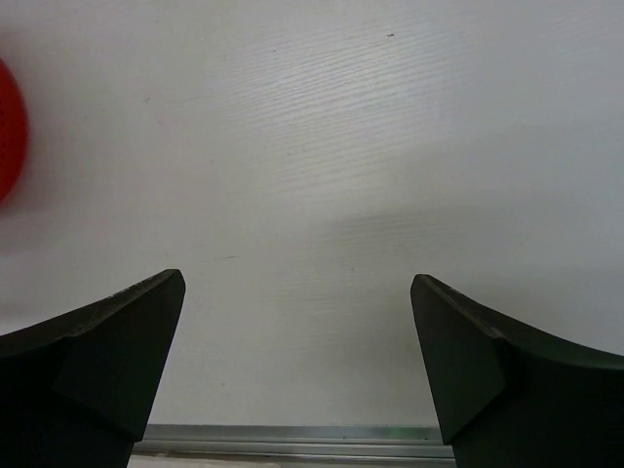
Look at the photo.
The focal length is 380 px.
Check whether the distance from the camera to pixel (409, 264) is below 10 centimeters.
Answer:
No.
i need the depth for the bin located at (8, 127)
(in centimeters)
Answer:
33.7 centimeters.
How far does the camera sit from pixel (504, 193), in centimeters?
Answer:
26.5 centimeters.
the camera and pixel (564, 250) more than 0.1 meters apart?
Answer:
Yes.
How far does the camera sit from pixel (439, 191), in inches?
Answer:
10.8 inches.
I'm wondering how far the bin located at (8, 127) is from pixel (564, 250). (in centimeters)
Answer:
46.5 centimeters.
